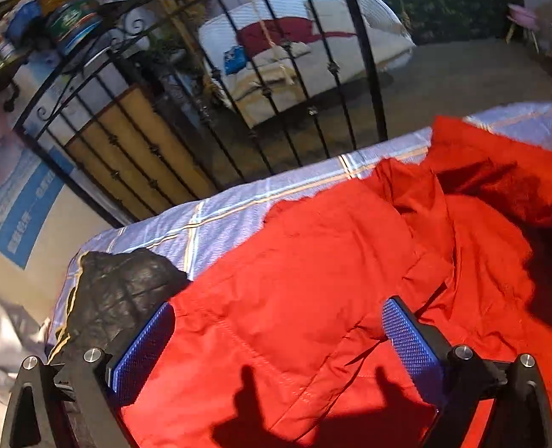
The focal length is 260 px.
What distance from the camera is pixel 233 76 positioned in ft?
3.98

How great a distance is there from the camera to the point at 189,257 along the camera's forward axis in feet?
1.36

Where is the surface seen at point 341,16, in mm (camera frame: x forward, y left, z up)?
(1110, -374, 1200)

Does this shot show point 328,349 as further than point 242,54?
No

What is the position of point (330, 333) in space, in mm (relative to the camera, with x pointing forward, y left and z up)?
(187, -42, -85)

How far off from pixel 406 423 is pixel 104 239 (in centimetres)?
74.2

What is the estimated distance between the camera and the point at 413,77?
124.6 cm

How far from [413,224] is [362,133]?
1.00 meters

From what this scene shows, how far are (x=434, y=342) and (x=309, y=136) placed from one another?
126.3 cm

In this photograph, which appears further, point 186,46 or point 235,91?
point 186,46

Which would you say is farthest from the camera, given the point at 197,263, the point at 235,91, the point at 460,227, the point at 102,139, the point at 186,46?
the point at 186,46

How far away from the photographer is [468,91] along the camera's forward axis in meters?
1.01

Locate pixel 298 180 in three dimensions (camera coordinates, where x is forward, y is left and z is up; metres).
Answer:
(0.431, -0.038, 0.073)

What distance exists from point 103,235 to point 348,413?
0.72m

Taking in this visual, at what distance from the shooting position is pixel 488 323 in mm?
177

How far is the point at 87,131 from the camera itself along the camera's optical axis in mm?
690

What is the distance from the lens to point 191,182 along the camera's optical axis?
3.072 ft

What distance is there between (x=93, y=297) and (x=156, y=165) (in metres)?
0.67

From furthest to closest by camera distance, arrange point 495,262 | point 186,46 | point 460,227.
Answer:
point 186,46
point 460,227
point 495,262

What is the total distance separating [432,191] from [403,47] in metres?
1.19

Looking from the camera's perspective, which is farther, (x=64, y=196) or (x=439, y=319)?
(x=64, y=196)

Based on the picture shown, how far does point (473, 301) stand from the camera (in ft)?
0.65

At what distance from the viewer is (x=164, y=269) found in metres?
0.32
